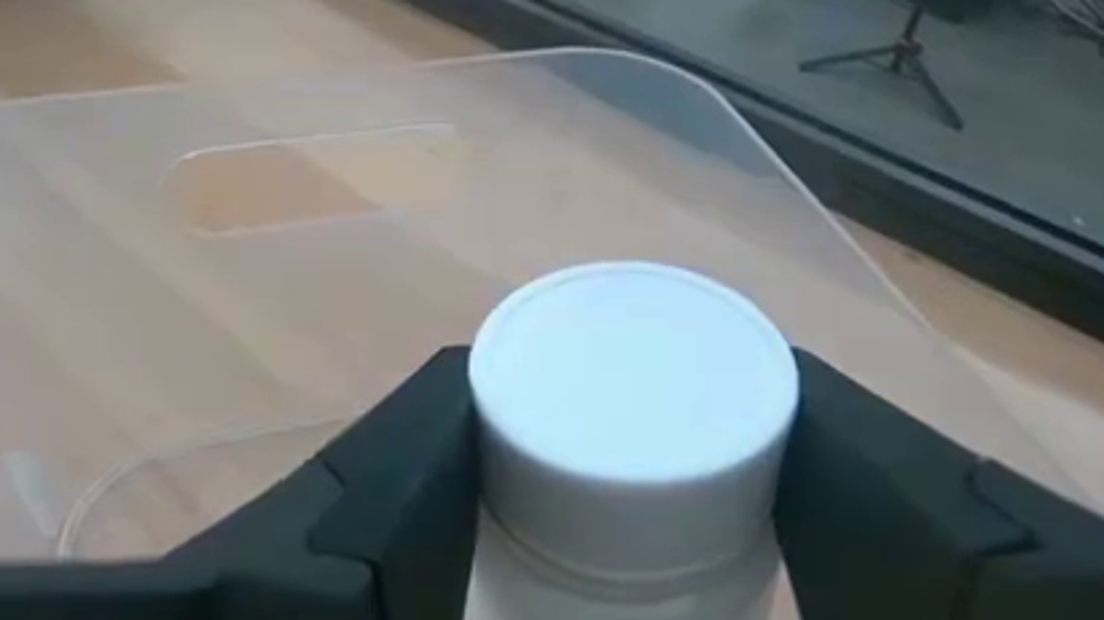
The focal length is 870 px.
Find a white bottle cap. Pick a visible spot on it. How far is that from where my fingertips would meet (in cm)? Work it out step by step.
Where the fingertips would meet: at (620, 405), depth ≈ 10.9 cm
White bottle cap: at (632, 366), depth ≈ 9.4 cm
Forward = object depth - fingertip depth = 9.4 - 10.9 = -1.5 cm
Right of the fingertips ≈ 0.0 cm
Down from the fingertips ≈ -0.7 cm
Total distance = sqrt(forward^2 + right^2 + down^2) = sqrt((-1.5)^2 + 0.0^2 + (-0.7)^2) = 1.7 cm
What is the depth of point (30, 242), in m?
0.23
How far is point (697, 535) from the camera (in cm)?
8.7
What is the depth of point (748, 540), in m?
0.09
